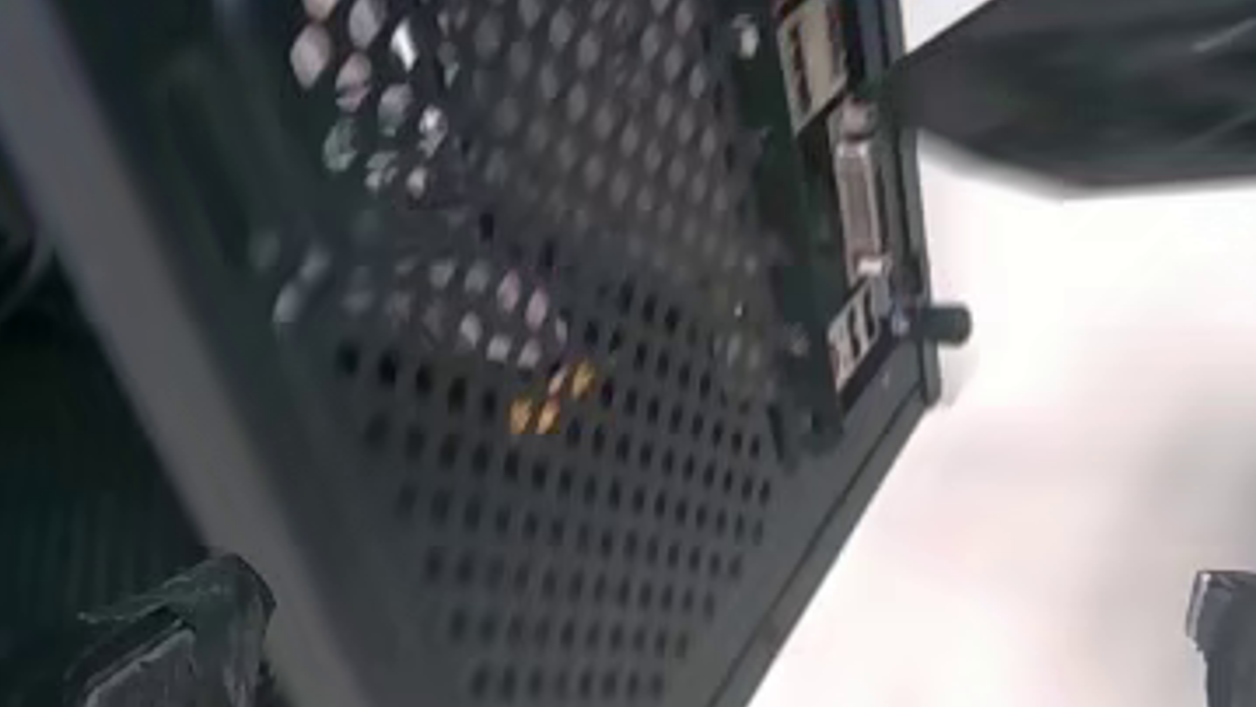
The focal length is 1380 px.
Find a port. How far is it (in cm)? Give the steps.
Location: (813, 61)
Opposite edges: (802, 3), (822, 109)
Span in the image = sqrt((822 - 802)**2 + (109 - 3)**2) = 108 px
True span ~ 2.0 cm
Depth = focal length * true span / span in the image = 1380 * 2.0 / 108 = 25.6 cm
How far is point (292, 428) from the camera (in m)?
0.151
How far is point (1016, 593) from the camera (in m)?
0.271
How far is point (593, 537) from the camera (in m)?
0.209
